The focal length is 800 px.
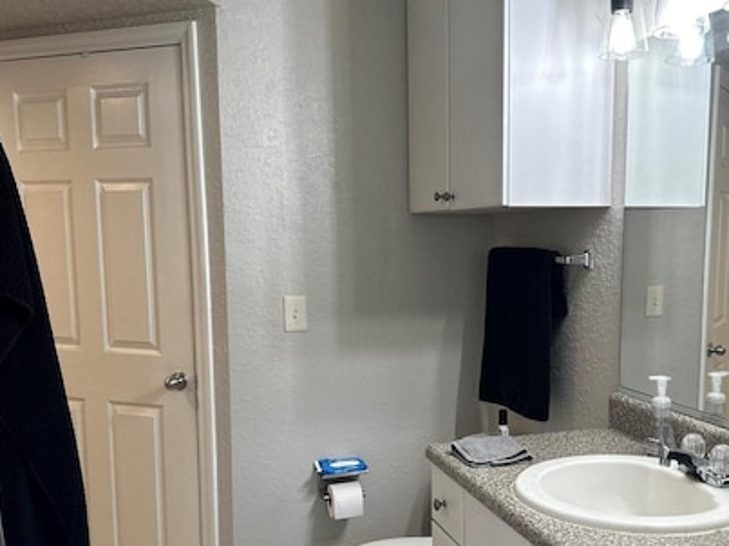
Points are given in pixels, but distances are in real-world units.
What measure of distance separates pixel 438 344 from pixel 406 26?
108cm

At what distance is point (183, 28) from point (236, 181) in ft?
1.64

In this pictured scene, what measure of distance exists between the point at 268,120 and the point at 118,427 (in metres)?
1.18

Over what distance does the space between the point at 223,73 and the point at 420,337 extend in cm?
108

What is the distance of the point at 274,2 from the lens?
8.56 ft

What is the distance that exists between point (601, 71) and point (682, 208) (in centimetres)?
41

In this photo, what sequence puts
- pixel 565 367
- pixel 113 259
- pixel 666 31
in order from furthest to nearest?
pixel 113 259 → pixel 565 367 → pixel 666 31

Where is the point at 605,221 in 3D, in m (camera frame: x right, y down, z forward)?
(0.65, -0.14, 2.11)

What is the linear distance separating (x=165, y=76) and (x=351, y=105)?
0.60 metres

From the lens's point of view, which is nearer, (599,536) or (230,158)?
(599,536)

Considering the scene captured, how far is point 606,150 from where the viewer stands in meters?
2.04

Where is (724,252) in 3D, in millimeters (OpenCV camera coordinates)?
(826, -50, 1764)

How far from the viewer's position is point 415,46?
2611 millimetres

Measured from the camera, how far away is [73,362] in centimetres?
288

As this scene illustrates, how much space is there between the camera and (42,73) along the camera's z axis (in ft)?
9.30

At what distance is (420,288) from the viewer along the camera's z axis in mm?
2789

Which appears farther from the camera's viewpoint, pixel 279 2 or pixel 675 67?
pixel 279 2

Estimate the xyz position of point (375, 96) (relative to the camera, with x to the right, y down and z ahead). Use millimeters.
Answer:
(41, -584, 2710)

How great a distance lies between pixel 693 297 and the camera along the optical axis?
1.87 metres

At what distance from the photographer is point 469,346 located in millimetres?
2849

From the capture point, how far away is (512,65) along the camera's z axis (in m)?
1.95

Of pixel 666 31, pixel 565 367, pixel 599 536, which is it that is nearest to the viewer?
pixel 599 536
